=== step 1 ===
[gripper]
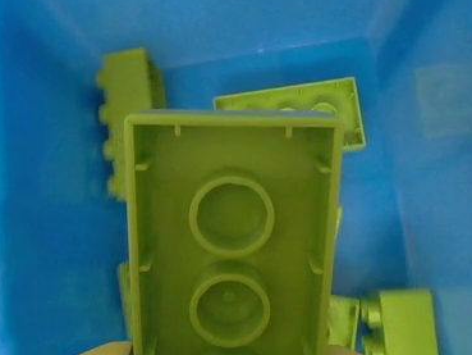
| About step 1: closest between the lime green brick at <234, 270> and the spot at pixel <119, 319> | lime green brick at <234, 270> |
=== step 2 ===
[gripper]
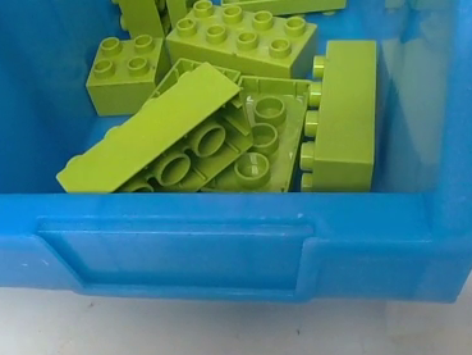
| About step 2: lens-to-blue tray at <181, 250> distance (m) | 0.13 |
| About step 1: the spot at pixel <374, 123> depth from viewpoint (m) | 0.23 |
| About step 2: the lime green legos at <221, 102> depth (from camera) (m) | 0.17 |
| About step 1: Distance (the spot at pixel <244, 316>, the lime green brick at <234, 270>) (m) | 0.01 |
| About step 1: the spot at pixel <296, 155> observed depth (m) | 0.08 |
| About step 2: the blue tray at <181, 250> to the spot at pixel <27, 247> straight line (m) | 0.04 |
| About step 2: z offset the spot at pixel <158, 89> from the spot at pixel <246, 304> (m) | 0.05 |
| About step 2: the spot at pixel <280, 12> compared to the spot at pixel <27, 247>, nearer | spot at pixel <27, 247> |
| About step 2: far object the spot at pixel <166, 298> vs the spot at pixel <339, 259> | spot at pixel <166, 298> |
